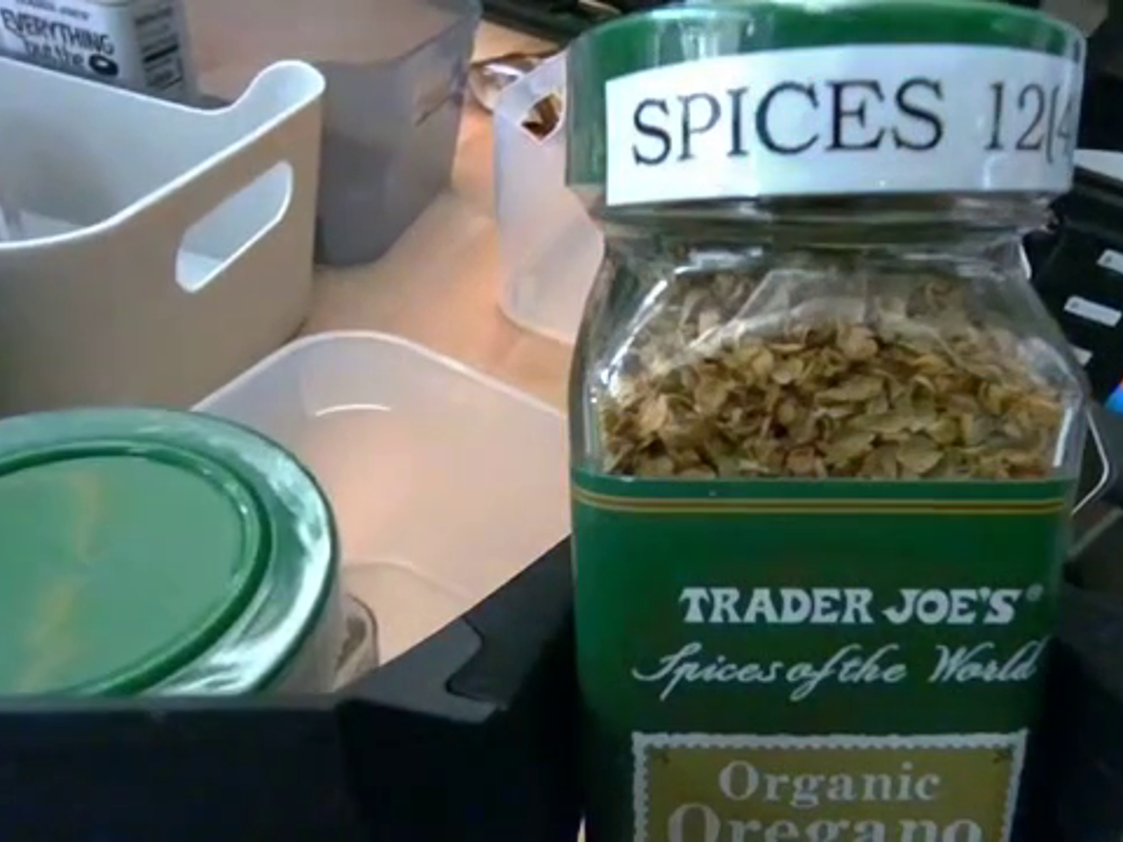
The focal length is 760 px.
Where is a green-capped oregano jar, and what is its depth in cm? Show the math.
Position in the image: (824, 401)
Opposite edges: (572, 420), (1084, 420)
Size in pixels = 1084 − 572 = 512 px
True size ≈ 4.4 cm
Distance = focal length × true size / size in pixels = 760 × 4.4 / 512 = 6.5 cm
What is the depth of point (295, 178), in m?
0.226
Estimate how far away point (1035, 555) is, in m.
0.063
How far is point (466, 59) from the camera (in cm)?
33.6
